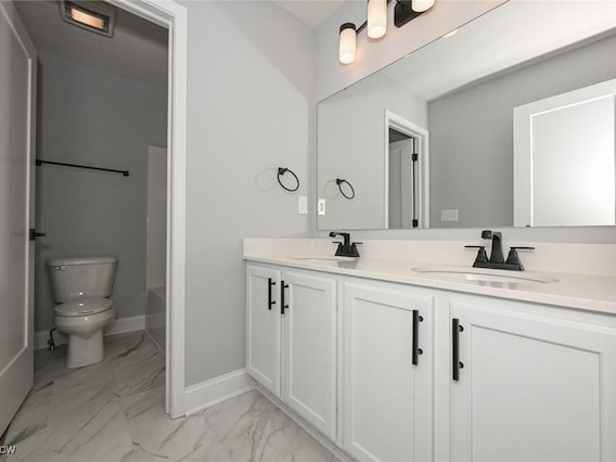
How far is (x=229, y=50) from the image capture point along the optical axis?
1.65 m

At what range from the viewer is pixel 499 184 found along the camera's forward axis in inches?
48.3

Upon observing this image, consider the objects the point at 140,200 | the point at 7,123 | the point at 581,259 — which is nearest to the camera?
the point at 581,259

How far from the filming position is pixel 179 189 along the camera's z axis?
4.75ft

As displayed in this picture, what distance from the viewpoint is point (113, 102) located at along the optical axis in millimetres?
2604

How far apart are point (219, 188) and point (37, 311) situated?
198cm

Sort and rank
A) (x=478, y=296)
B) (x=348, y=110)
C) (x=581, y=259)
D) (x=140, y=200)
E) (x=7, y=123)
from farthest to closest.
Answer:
(x=140, y=200) > (x=348, y=110) > (x=7, y=123) > (x=581, y=259) > (x=478, y=296)

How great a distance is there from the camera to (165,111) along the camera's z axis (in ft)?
9.65

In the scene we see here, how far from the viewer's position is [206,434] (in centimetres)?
133

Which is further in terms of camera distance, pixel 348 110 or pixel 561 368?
pixel 348 110

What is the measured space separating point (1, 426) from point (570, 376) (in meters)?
2.07

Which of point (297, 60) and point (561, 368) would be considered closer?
point (561, 368)

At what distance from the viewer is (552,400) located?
649mm

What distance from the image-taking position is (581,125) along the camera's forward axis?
3.39ft

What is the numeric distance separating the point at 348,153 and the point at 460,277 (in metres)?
1.06

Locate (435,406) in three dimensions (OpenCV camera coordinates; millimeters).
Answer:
(363, 501, 837)

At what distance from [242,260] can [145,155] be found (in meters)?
1.84

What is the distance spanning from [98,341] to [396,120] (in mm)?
2459

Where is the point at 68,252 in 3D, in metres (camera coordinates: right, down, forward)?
(-1.99, 0.18, 2.37)

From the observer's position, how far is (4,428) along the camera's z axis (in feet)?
4.20

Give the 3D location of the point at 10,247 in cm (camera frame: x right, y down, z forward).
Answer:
(-140, 8, 134)

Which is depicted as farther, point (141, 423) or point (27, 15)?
point (27, 15)

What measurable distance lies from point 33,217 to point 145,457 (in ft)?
4.72
